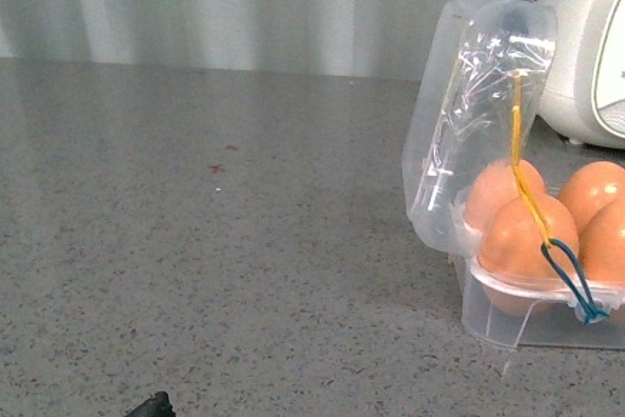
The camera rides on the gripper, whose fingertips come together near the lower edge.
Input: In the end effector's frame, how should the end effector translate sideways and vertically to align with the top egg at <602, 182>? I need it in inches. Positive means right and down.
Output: (4.5, 0.9)
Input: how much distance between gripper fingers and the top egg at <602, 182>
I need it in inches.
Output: 8.8
